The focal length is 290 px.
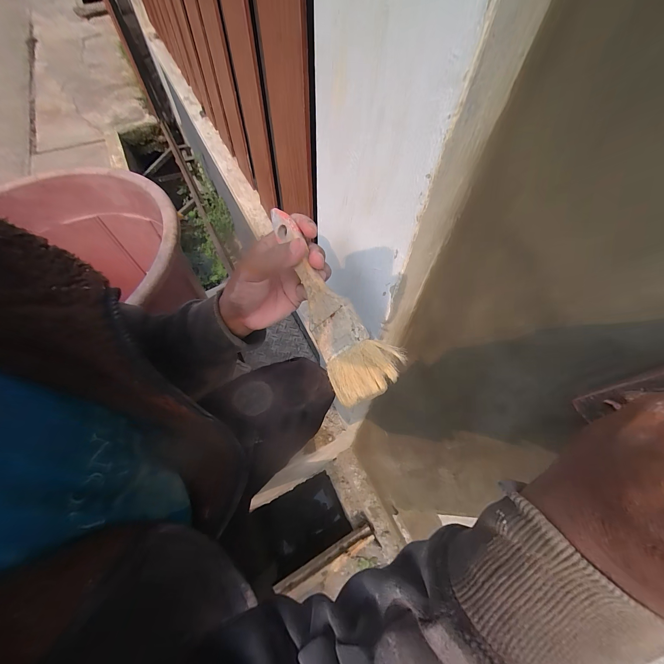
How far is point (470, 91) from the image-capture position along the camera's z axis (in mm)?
140

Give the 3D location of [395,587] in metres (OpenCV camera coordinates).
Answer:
(0.034, 0.139, 0.156)

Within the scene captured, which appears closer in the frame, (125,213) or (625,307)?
(625,307)

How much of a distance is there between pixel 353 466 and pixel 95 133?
2.720 meters

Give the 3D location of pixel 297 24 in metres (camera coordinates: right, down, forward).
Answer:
(-0.041, -0.370, 0.347)

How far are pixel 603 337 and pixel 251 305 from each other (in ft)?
0.848

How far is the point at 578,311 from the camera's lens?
16.6cm

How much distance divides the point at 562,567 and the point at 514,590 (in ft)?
0.076

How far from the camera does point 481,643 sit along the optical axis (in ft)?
0.393

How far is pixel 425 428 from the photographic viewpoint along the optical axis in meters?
0.392

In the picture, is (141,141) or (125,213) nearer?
(125,213)

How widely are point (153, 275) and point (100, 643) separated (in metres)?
0.414

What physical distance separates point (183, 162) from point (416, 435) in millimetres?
2196

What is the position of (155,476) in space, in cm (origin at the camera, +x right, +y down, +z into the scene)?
(-17.7, 14.5, 29.0)

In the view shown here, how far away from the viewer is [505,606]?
0.122 meters

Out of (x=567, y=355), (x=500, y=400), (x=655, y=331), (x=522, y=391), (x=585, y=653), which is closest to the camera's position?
(x=585, y=653)

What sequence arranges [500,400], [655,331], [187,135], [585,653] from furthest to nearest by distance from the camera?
[187,135] → [500,400] → [655,331] → [585,653]

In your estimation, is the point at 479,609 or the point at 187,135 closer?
the point at 479,609

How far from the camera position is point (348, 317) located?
8.89 inches

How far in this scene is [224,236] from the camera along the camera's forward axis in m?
1.556

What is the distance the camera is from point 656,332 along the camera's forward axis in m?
0.134

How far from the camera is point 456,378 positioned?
29.0cm
